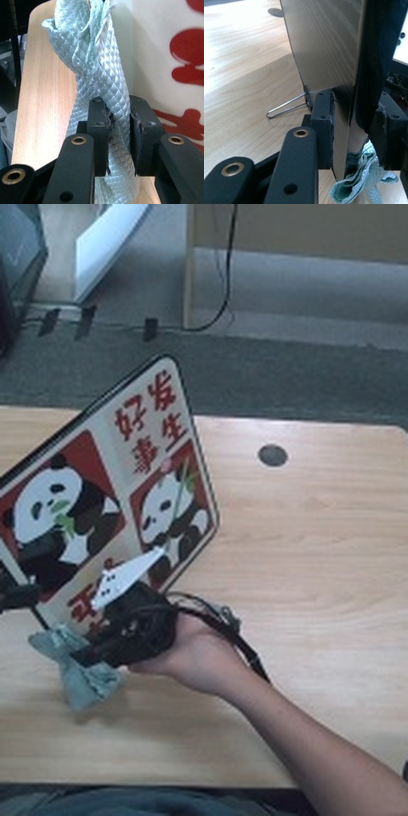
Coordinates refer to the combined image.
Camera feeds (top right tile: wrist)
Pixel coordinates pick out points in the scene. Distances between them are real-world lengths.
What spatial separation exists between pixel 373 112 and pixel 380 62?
0.030 meters

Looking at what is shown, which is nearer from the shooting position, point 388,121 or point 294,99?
point 388,121

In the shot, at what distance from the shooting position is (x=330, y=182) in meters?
0.243

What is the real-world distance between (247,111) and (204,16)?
0.279m

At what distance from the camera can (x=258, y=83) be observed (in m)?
0.336

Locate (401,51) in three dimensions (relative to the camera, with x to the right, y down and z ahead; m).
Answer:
(0.073, -0.039, 0.132)

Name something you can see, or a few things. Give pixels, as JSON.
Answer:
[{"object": "wire stand", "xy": [288, 104]}]

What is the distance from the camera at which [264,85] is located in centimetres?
33.5

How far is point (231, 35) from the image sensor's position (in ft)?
1.348

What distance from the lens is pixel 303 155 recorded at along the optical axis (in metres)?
0.064

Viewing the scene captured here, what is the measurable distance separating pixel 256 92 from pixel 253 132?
0.077 meters

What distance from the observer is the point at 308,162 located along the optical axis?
0.198 ft

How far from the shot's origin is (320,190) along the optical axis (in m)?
0.235

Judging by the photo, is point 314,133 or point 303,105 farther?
point 303,105

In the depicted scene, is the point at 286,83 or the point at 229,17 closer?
the point at 286,83

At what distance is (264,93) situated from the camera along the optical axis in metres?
0.325

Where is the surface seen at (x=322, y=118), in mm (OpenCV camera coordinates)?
(8, 8, 84)

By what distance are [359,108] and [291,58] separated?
33.1 centimetres
